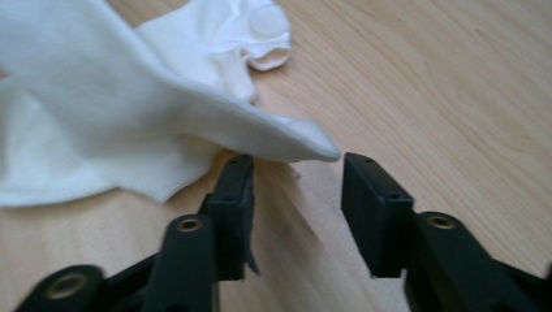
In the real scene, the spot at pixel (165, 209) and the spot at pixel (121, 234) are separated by 24 millimetres, point to point.
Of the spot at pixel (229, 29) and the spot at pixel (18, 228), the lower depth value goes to the spot at pixel (18, 228).
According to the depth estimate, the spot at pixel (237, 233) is 66 millimetres from the camera.
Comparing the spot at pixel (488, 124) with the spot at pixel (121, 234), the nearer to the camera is the spot at pixel (121, 234).
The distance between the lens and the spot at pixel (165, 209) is 112 millimetres.
